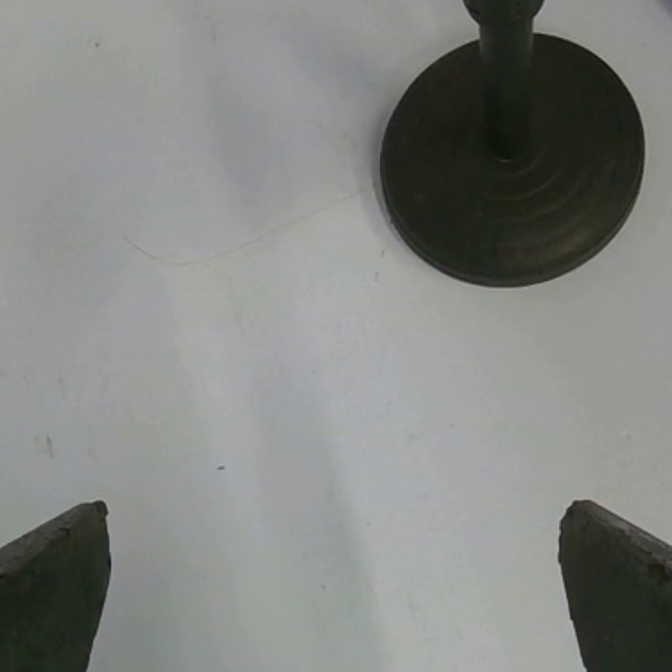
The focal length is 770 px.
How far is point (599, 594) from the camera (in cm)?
12.6
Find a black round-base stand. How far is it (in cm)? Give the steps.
Location: (513, 135)
Edge pixels: (446, 273), (580, 46)
Apparent size = sqrt((580 - 446)^2 + (273 - 46)^2) = 264 px
True size ≈ 11.1 cm
Distance from the camera = focal length * true size / apparent size = 770 * 11.1 / 264 = 32.4 cm
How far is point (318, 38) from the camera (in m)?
0.361
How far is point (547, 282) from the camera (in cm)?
32.2
